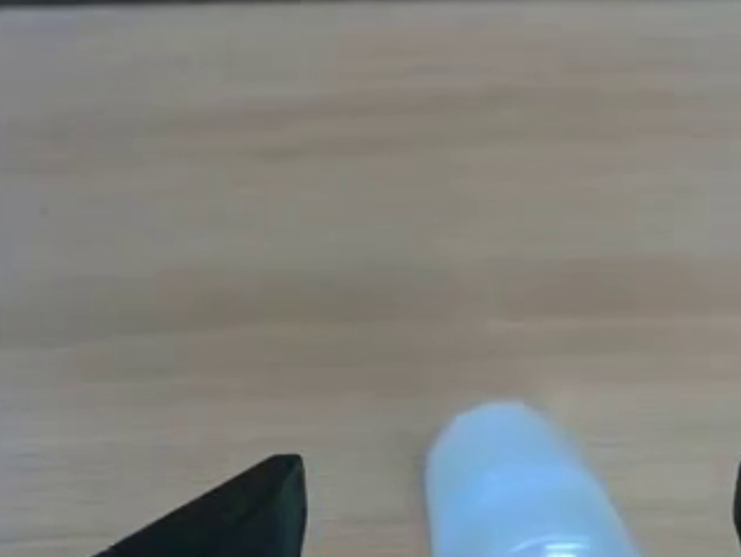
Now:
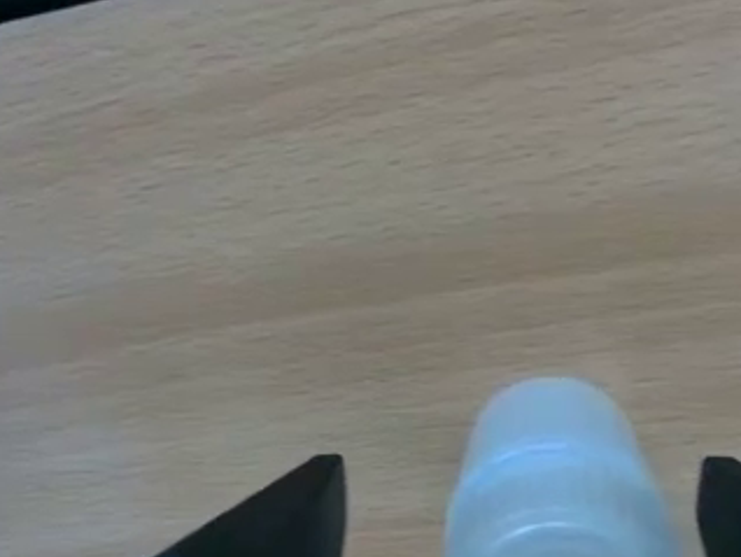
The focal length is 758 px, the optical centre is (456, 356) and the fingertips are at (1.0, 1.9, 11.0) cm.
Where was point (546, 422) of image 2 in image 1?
[517, 445]
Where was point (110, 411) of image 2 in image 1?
[74, 398]
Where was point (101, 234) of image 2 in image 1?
[87, 226]
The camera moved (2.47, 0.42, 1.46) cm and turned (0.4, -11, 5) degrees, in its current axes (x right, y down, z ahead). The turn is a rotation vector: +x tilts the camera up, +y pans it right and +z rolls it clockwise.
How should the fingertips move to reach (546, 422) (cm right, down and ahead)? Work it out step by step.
Same point in image 1: (517, 445)
Lens distortion: small
With the camera's turn undone = (517, 445) rotated by (-0.4, 11, -5) degrees = (676, 441)
Shift in x = 676 - 546 = 130 px
Pixels from centre = 676 - 456 = 220 px
Depth = (focal length * move right - pixels from centre * move ahead) / shift = (758 * 2.47 - 220 * 1.46) / 130 = (1872.26 - 321.2) / 130 = 1551.06 / 130 = 11.9 cm
Right of the camera = (x - centre x) * depth / focal length = (546 - 456) * 11.9 / 758 = 1.4 cm
Down from the camera = (y - centre y) * depth / focal length = (422 - 356) * 11.9 / 758 = 1.0 cm
Offset = (right, down, depth) - fingertips = (1.4, 1.0, 11.9) - (1.0, 1.9, 11.0) = (0.4, -0.9, 0.9) cm
If I closed now, would that point be between the fingertips? maybe
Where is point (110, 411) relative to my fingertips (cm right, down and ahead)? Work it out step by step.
Same point in image 1: (74, 398)
Lens distortion: small
With the camera's turn undone = (74, 398) rotated by (-0.4, 11, -5) degrees = (247, 425)
Shift in x = 247 - 110 = 137 px
Pixels from centre = 247 - 456 = -209 px
Depth = (focal length * move right - pixels from centre * move ahead) / shift = (758 * 2.47 - (-209) * 1.46) / 137 = (1872.26 - (-305.14)) / 137 = 2177.4 / 137 = 15.9 cm
Right of the camera = (x - centre x) * depth / focal length = (110 - 456) * 15.9 / 758 = -7.3 cm
Down from the camera = (y - centre y) * depth / focal length = (411 - 356) * 15.9 / 758 = 1.2 cm
Offset = (right, down, depth) - fingertips = (-7.3, 1.2, 15.9) - (1.0, 1.9, 11.0) = (-8.3, -0.7, 4.9) cm
If I closed now, would that point be between the fingertips? no
